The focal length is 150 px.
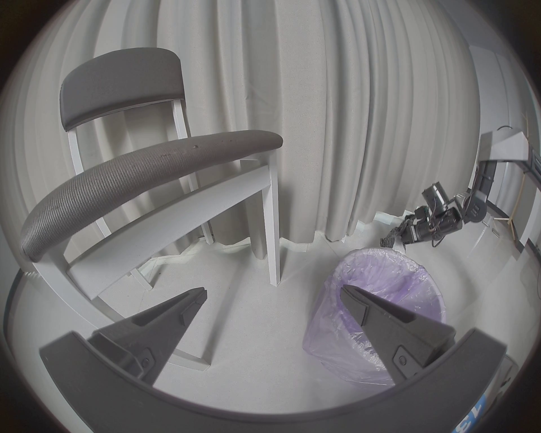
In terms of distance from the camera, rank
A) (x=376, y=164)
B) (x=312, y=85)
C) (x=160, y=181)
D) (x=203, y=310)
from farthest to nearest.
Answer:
(x=376, y=164), (x=203, y=310), (x=312, y=85), (x=160, y=181)

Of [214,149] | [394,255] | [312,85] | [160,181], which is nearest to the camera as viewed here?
[160,181]

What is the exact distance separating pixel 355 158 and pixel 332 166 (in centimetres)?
10.1

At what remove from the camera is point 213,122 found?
0.366m

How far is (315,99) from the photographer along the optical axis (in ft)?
1.076

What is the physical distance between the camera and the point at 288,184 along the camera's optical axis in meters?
0.498

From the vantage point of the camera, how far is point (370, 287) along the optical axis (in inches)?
10.80

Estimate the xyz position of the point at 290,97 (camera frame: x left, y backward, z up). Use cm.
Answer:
(-6.2, -35.3, 35.2)

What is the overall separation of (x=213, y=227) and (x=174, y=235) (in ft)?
1.501

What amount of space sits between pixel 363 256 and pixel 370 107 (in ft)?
1.524

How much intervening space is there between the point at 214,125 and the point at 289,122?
0.226 m

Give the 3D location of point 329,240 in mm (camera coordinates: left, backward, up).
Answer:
(-281, -642, -112)

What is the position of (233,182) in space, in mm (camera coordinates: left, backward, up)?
(51, -202, 49)

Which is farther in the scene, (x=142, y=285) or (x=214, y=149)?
(x=142, y=285)

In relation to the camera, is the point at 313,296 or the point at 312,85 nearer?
the point at 312,85

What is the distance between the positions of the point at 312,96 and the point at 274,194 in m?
0.312

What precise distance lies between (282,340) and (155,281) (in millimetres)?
524

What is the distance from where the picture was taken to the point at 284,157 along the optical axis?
46.0 centimetres

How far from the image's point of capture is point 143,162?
8.8 cm

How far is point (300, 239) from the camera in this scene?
1.922 feet

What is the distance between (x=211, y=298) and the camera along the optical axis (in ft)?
1.394

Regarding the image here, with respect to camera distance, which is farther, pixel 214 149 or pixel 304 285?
pixel 304 285

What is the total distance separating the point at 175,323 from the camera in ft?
0.182
